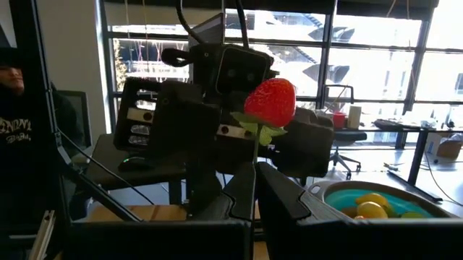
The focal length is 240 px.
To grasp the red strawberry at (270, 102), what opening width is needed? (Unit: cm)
About 2.0 centimetres
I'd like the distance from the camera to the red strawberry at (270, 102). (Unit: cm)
About 10.3 centimetres
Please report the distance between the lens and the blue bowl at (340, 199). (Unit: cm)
About 45.0 centimetres
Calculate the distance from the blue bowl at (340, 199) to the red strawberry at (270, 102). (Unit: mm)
About 421 millimetres
